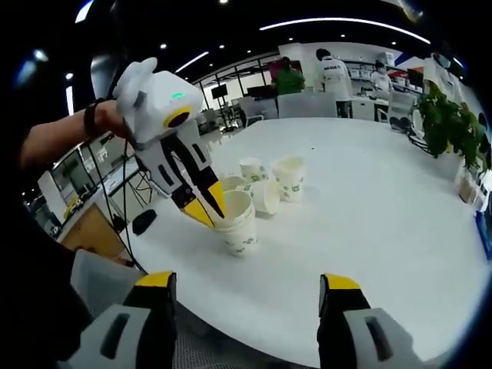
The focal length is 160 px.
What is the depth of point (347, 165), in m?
0.418
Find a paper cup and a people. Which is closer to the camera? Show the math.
Paper cup: pixel (254, 171), depth ~ 37.6 cm
People: pixel (334, 72), depth ~ 144.2 cm
Depths: 37.6 < 144.2
Answer: paper cup
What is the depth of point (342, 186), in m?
0.354
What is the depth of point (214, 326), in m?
0.182
